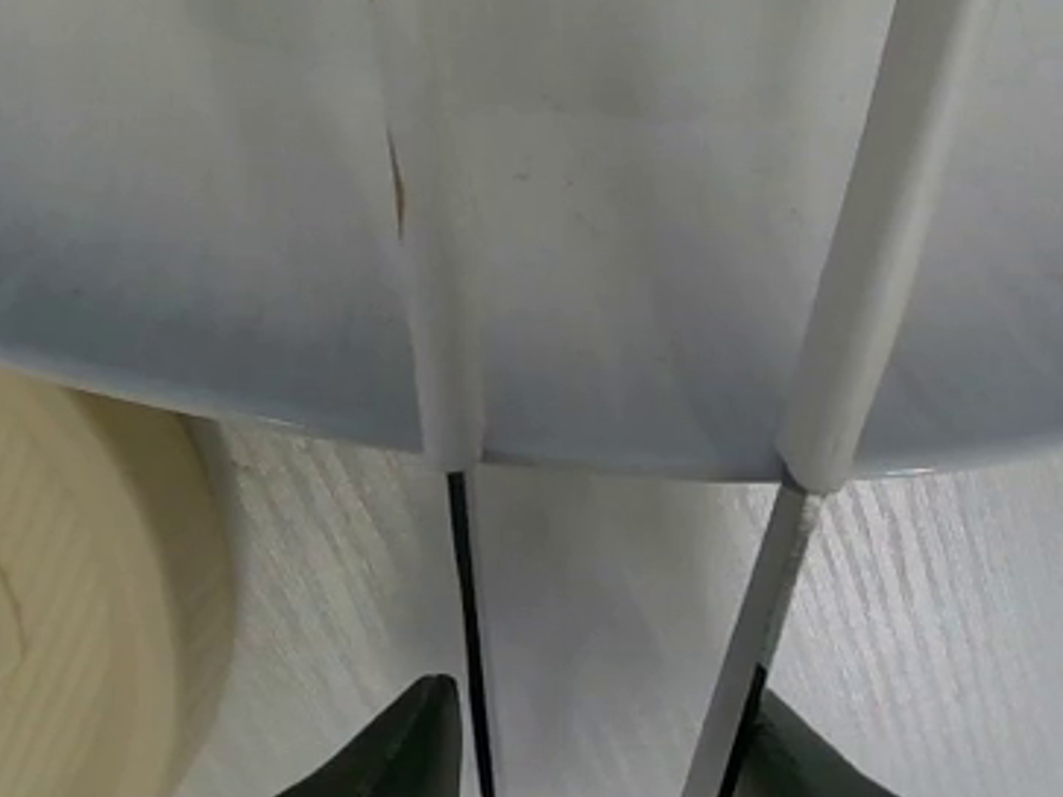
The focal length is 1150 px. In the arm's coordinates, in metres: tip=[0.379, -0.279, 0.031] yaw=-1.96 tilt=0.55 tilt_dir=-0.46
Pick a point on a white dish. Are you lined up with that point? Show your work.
White dish: pixel (33, 109)
Going straight down, the gripper lands at: (594, 657)
Gap right in the image ~ -0.066 m
Gap up in the image ~ 0.074 m
Image right, in the arm's axes = (cos(yaw), sin(yaw)) = (cos(-1.96), sin(-1.96)) = (-0.379, -0.925)
Image up, in the arm's axes = (-sin(yaw), cos(yaw)) = (0.925, -0.379)
Move = gap right * image right + gap up * image up = -0.066 * (-0.379, -0.925) + 0.074 * (0.925, -0.379) = (0.093, 0.033) m
Goal = tip + move = (0.379, -0.279) + (0.093, 0.033) = (0.472, -0.246) m
Distance to move = sqrt(0.093**2 + 0.033**2) = 0.099 m
Lined up (within 0.02 m)? 0.099 >= 0.02, so no
